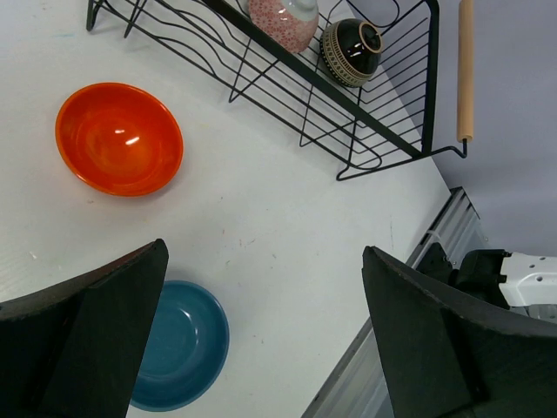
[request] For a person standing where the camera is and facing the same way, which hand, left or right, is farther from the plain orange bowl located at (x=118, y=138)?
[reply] right
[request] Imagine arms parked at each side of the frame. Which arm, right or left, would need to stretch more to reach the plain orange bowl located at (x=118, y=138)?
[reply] right
